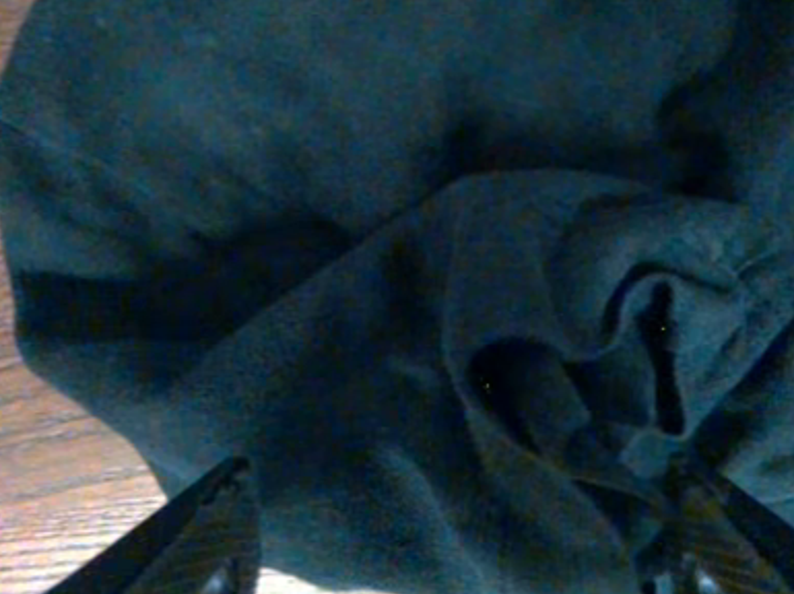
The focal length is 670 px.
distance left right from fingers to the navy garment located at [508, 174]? 0.3 inches to the right.
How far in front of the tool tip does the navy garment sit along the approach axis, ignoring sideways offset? ~1.2 inches.
